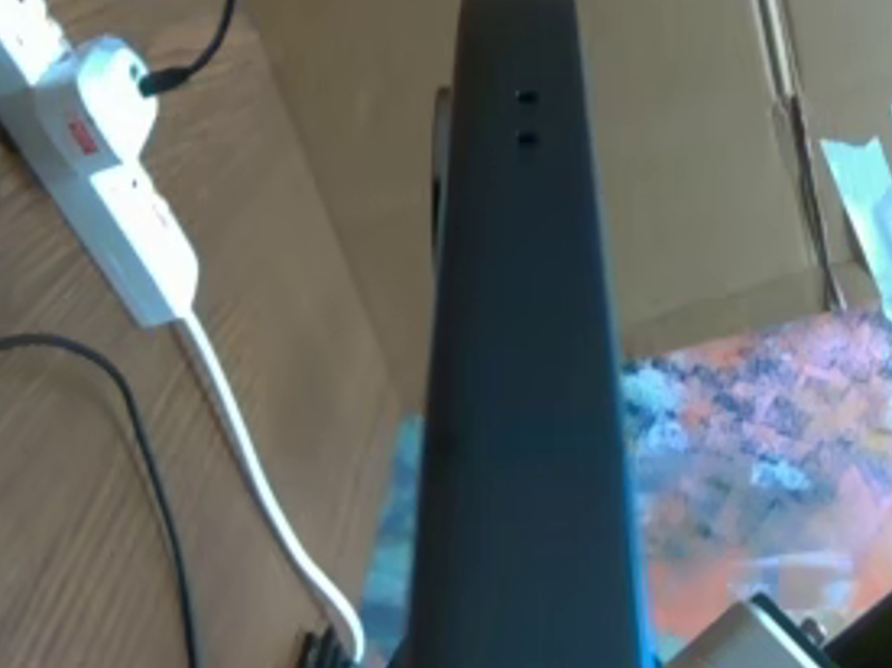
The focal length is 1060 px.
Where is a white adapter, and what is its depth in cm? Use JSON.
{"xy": [76, 111], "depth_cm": 48.0}
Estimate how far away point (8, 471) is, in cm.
43.0
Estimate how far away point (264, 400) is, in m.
0.71
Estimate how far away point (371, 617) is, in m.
0.81
